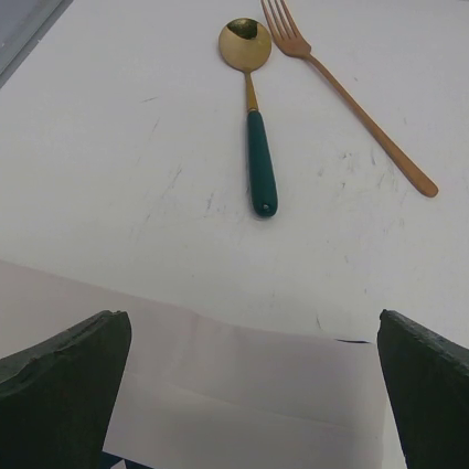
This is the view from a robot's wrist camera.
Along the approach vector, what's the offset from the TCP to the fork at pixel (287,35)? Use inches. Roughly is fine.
11

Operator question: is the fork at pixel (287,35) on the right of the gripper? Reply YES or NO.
YES

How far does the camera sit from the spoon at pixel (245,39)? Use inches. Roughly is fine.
12

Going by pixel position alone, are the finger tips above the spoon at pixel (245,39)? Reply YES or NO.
NO

